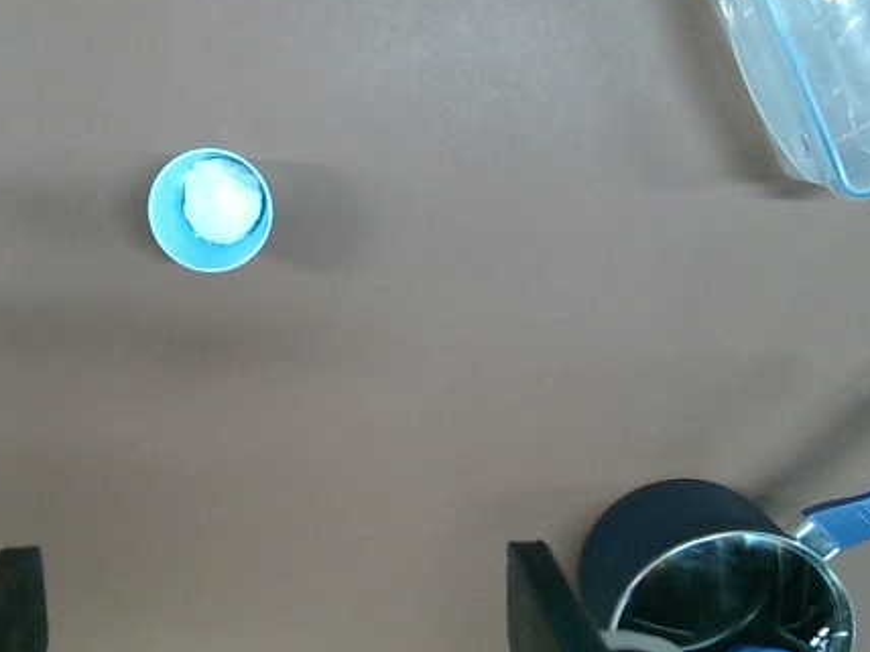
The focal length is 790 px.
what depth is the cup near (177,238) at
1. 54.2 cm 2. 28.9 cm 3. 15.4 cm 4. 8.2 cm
1
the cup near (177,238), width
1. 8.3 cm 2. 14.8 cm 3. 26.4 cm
1
